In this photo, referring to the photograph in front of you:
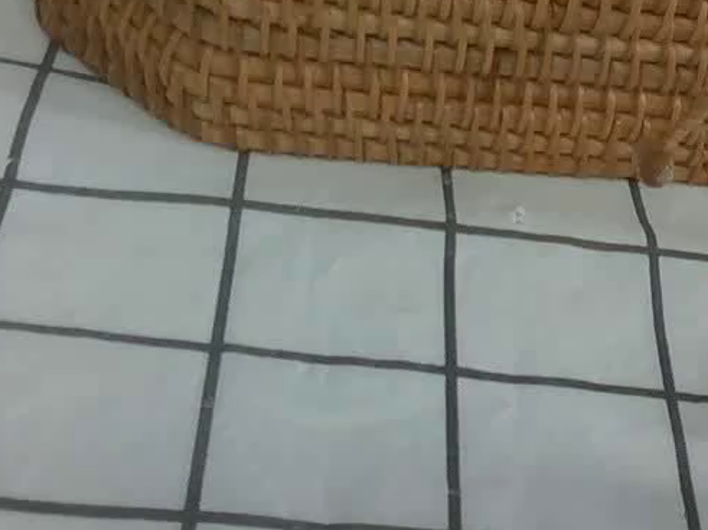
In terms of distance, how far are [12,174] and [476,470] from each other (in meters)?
0.117

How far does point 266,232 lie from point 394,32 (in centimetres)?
5.1

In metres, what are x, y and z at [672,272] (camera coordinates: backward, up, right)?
(-0.288, -0.002, 0.072)

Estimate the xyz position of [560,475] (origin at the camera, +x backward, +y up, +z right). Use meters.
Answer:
(-0.245, -0.040, 0.039)

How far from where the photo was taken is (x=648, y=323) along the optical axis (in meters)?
0.276

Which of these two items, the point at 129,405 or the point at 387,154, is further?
the point at 387,154

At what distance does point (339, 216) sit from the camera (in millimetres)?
286

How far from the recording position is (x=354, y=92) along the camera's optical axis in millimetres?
285

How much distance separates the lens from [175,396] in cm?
24.6

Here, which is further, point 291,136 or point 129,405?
point 291,136

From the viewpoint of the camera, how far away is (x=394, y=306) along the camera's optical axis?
0.884 ft

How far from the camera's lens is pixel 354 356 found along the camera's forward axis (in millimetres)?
259

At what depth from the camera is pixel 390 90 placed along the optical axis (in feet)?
0.932

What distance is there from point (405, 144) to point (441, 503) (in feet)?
0.300

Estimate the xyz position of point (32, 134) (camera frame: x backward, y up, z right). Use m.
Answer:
(-0.291, 0.029, -0.070)

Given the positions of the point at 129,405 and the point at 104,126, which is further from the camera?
the point at 104,126

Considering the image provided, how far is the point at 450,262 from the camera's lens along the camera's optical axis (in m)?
0.280

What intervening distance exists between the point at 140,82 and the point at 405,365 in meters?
0.091

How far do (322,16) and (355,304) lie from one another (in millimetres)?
61

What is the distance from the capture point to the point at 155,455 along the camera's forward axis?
23.7cm
